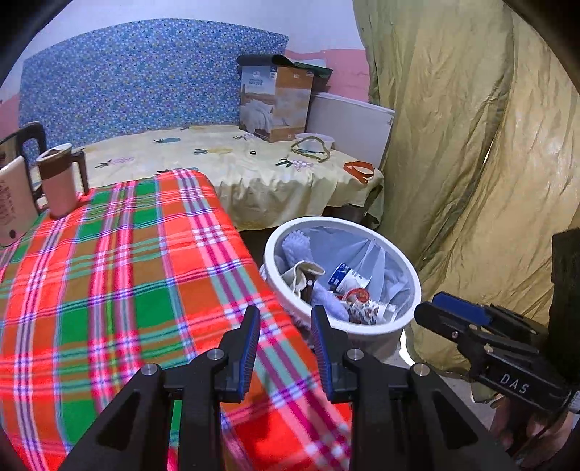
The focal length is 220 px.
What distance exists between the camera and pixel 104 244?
248mm

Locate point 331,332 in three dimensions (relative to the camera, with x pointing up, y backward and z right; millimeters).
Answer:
(-35, -95, 20)

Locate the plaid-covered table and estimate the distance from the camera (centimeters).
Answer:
[127, 272], 22.4 centimeters

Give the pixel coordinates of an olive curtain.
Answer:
(471, 145)

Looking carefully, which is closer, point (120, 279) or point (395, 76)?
point (120, 279)

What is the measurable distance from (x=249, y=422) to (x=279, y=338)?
0.088m

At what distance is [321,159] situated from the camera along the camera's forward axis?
1031 millimetres

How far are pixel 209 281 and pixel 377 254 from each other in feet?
0.967

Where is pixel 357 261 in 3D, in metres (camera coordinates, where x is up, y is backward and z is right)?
(-0.013, -0.411, 0.132)

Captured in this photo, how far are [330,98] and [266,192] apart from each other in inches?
37.42

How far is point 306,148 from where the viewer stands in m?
1.175

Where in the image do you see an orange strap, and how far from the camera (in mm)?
(359, 170), 950 mm

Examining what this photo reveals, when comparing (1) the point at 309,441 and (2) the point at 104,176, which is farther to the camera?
(2) the point at 104,176

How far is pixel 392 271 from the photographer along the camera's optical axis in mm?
368

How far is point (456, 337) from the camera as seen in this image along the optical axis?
106 mm

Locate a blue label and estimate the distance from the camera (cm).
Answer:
[348,277], 37.2 cm

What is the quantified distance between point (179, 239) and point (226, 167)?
534mm

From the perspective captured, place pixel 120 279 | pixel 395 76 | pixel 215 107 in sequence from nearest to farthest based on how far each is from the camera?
pixel 120 279 < pixel 395 76 < pixel 215 107

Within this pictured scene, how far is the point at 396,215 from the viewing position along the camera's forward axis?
3.288 feet

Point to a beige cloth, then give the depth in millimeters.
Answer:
[303,275], 294 millimeters

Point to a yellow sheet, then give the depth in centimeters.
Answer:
(236, 159), 81.3 centimeters

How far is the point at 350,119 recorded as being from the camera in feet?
3.602

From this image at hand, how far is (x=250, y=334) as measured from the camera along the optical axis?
93 mm
